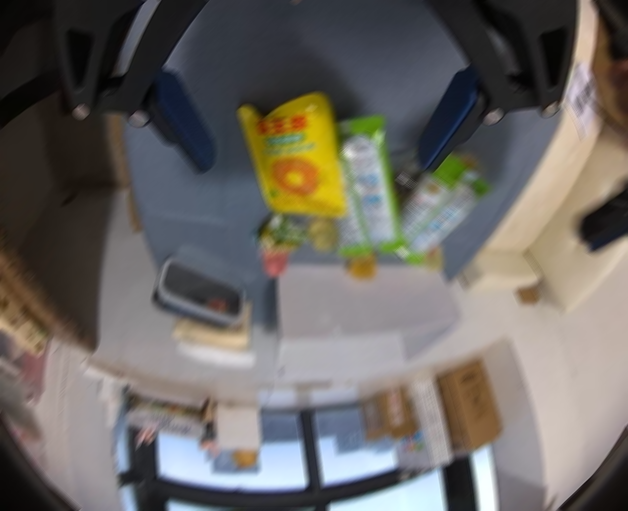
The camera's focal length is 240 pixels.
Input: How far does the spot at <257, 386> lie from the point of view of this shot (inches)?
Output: ~17.6 inches
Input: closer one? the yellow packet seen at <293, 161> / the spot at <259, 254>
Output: The yellow packet seen at <293, 161>
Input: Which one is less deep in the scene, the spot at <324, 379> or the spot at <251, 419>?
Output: The spot at <324, 379>
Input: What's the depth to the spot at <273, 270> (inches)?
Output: ~12.0 inches
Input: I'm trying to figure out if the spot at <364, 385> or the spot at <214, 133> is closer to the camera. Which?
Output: The spot at <214, 133>
